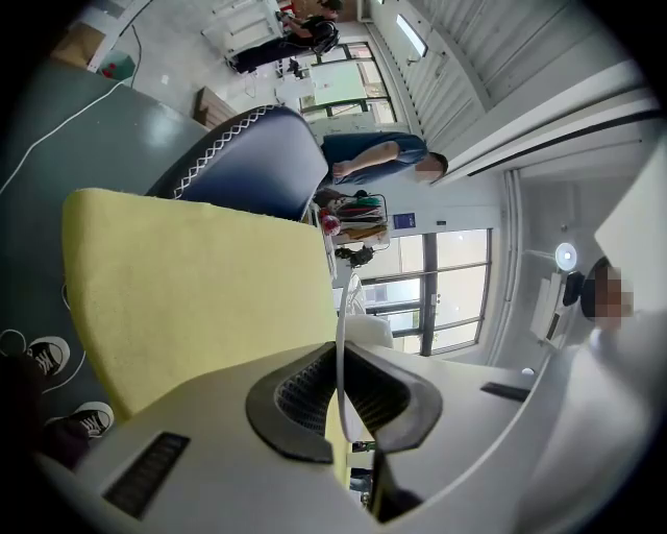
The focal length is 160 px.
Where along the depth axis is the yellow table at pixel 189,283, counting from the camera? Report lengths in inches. About 3.4 inches from the camera.
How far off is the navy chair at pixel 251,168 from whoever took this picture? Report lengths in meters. Looks like 0.163 meters.
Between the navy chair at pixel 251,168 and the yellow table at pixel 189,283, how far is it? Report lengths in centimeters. Around 15.2 centimeters.
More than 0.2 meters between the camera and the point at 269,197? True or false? true
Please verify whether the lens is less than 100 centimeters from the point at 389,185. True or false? false
